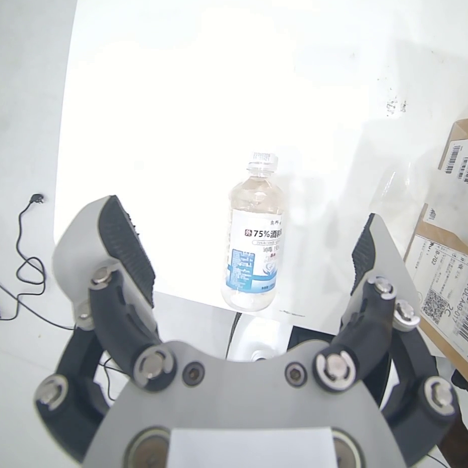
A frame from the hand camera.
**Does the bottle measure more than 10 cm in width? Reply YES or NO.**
NO

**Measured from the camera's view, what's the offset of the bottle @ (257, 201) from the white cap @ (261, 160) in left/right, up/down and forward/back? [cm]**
left 0.5 / down 4.4 / back 0.4

